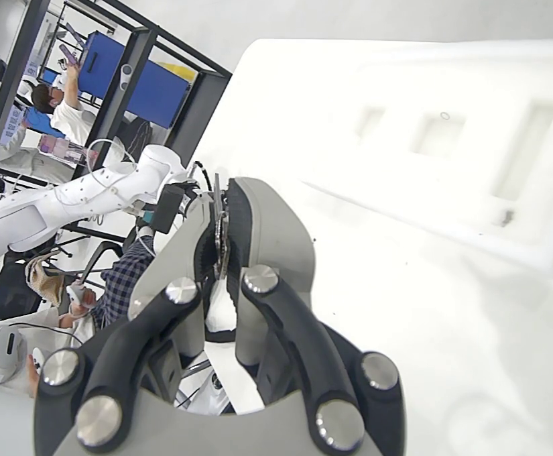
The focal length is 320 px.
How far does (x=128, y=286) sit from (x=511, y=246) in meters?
0.698

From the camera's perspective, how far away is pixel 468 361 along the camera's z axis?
33.0cm

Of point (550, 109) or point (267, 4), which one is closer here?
point (550, 109)

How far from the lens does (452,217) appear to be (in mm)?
335

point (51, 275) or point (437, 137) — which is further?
point (51, 275)

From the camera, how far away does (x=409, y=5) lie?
3.774 feet

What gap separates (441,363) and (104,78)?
2345mm

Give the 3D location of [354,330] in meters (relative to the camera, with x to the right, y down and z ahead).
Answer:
(0.093, 0.126, 0.416)

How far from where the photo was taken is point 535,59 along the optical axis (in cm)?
30.7

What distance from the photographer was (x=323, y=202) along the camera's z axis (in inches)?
19.38

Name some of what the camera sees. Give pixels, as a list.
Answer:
- small ring (443, 115)

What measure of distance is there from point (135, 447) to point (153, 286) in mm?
42

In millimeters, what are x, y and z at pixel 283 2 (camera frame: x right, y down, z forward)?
(44, -1264, 1693)

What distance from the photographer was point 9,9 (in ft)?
13.557

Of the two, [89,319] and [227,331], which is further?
[89,319]

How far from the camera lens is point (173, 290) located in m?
0.086

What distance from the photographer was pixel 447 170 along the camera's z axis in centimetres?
35.2

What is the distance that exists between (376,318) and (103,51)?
2284mm
